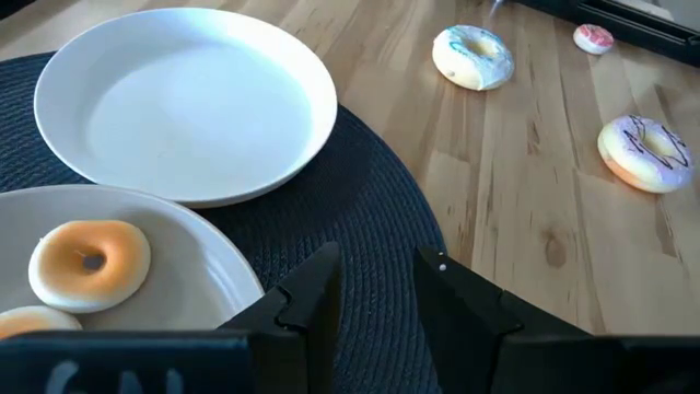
Can you tell how far the orange donut at (89, 261) is from the camera in centimeters? -> It's about 17.3 centimeters away.
Do I correct left or right to get aligned with the orange donut at (89, 261)? -> Left!
